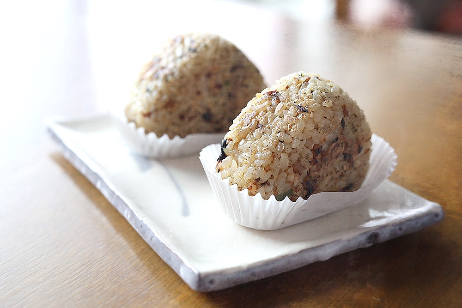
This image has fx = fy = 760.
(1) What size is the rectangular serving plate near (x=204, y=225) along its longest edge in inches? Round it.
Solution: 8
